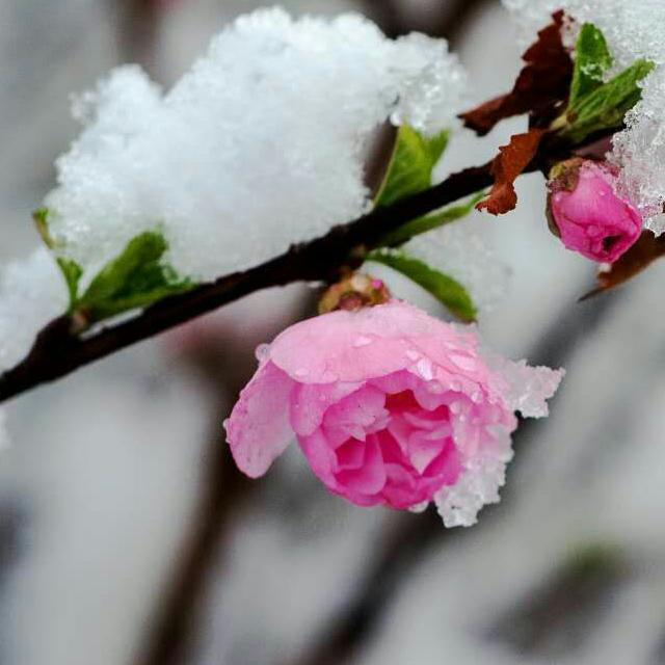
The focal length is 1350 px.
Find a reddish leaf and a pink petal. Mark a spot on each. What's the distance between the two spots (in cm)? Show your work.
Reddish leaf: at (531, 82), depth ~ 14.1 cm
Pink petal: at (353, 344), depth ~ 13.5 cm
Offset across the image ~ 3.3 cm
Depth offset = 14.1 - 13.5 = 0.6 cm
Straight-line distance = sqrt(offset across the image**2 + depth offset**2) = sqrt(3.3**2 + 0.6**2) = 3.4 cm
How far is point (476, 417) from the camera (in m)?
0.140
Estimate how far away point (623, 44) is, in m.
0.134
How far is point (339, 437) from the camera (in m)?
0.136
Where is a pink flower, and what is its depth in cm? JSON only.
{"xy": [390, 409], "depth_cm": 14.4}
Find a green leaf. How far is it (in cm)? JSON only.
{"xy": [132, 280], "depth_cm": 15.8}
